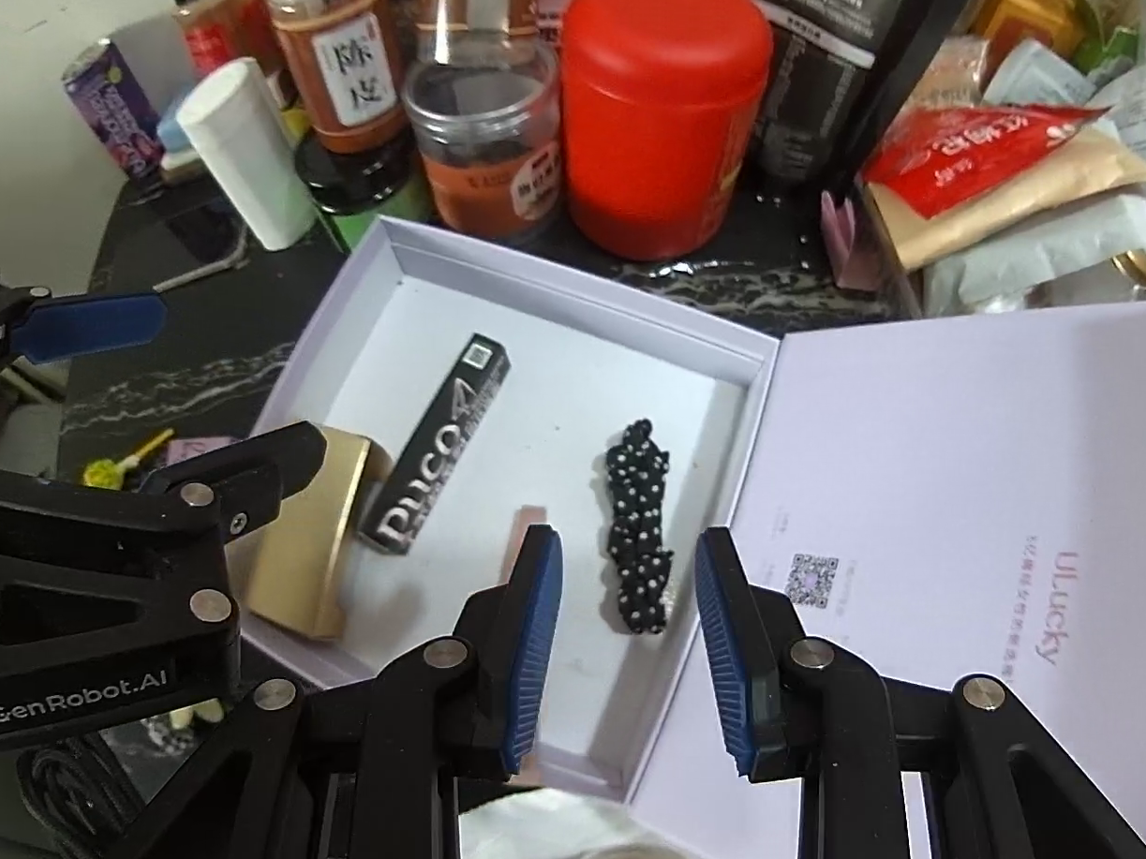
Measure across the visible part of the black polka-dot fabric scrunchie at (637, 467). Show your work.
True span ≈ 9.9 cm
Opposite edges: (635, 422), (641, 632)
Span in the image = sqrt((641 - 635)^2 + (632 - 422)^2) = 210 px
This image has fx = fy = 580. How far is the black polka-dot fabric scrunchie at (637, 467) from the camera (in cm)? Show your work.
Distance = focal length * true span / span in the image = 580 * 9.9 / 210 = 27.3 cm
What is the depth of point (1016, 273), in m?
0.251
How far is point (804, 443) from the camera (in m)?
0.224
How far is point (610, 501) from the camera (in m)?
0.286
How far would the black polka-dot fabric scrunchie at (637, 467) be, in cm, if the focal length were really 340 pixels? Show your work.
Distance = focal length * true span / span in the image = 340 * 9.9 / 210 = 16.0 cm
